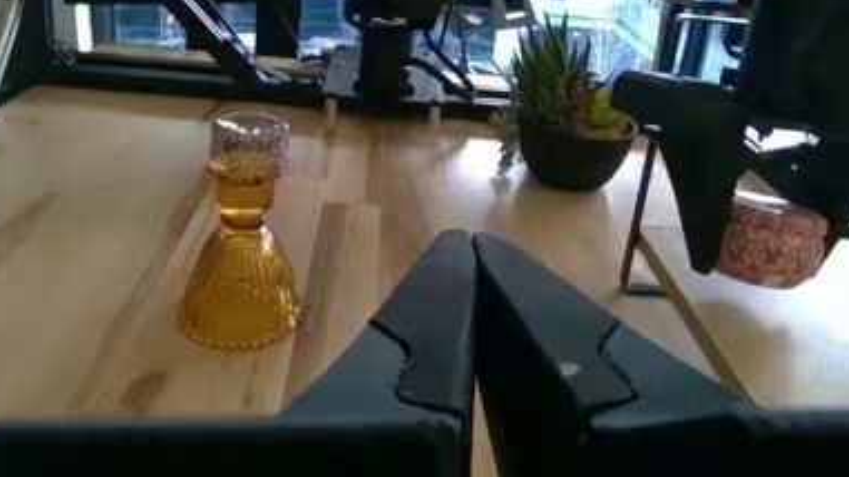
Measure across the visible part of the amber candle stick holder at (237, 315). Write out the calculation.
Actual size ≈ 12.6 cm
Opposite edges: (239, 114), (239, 348)
Apparent size = 348 - 114 = 234 px
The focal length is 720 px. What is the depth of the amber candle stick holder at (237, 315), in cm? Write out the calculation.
Depth = focal length * actual size / apparent size = 720 * 12.6 / 234 = 38.8 cm
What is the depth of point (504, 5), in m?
3.191
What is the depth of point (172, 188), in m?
0.555
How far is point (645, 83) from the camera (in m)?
0.344
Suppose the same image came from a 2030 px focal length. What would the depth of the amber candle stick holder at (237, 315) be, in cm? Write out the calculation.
Depth = focal length * actual size / apparent size = 2030 * 12.6 / 234 = 109.3 cm
